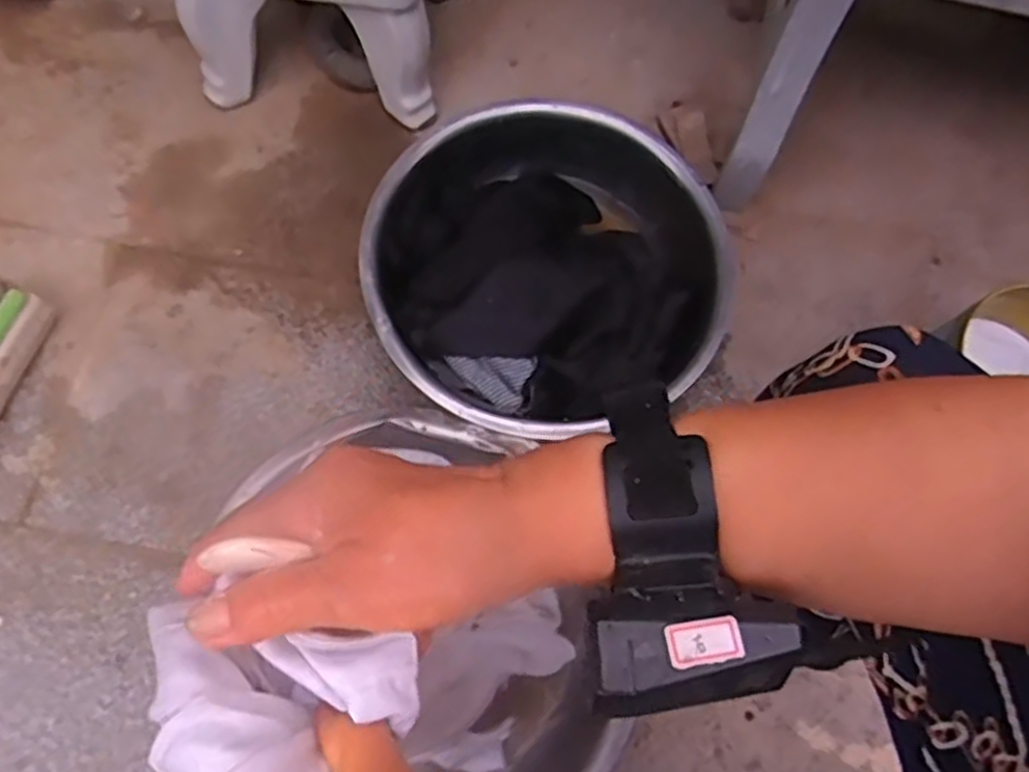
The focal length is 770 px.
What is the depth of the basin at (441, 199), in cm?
74.5
